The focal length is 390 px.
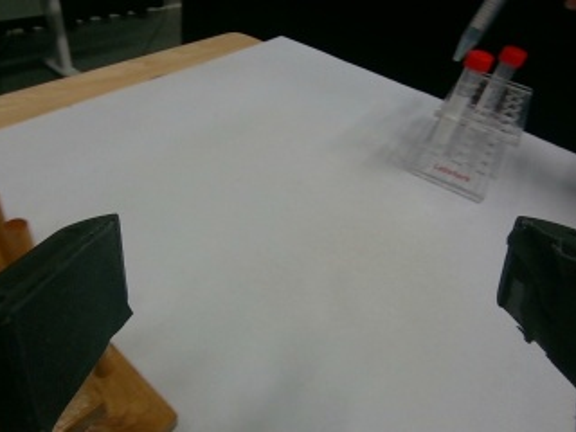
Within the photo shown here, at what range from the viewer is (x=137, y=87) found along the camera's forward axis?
456 mm

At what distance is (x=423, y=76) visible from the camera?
103.8 cm

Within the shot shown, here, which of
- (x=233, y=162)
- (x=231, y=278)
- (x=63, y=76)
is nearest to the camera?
(x=231, y=278)

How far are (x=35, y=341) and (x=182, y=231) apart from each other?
0.25 meters

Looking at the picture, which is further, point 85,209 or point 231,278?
point 85,209

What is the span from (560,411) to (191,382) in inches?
8.87

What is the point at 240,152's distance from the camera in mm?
397

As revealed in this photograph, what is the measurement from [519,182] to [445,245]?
172 mm

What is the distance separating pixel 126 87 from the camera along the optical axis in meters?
0.45

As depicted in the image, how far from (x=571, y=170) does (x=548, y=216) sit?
0.13m

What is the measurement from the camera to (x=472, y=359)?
0.26m

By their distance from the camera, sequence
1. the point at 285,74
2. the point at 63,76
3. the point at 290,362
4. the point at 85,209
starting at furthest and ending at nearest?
the point at 63,76 > the point at 285,74 > the point at 85,209 > the point at 290,362

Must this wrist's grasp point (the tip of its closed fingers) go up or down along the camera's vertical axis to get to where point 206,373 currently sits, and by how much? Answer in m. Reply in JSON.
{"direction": "down", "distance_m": 0.083}

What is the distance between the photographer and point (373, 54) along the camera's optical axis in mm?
1111

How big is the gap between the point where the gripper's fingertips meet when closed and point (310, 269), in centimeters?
18.7

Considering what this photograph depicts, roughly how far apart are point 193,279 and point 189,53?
0.46 meters

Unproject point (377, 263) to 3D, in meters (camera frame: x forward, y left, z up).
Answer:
(0.314, -0.071, -0.038)

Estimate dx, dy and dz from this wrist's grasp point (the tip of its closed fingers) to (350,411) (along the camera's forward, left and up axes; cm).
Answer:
(10.9, -2.9, -10.4)

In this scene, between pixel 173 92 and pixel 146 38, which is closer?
pixel 173 92

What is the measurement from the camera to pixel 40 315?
6.0 centimetres

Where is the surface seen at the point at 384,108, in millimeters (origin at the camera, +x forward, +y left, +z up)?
(530, -129, 144)

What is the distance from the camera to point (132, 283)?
259 millimetres

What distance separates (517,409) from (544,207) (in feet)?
0.82

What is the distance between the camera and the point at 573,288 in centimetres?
7.0

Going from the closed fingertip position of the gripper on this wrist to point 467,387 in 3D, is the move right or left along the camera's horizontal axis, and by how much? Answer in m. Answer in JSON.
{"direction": "right", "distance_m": 0.106}

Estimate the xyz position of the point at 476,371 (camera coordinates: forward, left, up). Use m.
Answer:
(0.256, -0.122, -0.101)
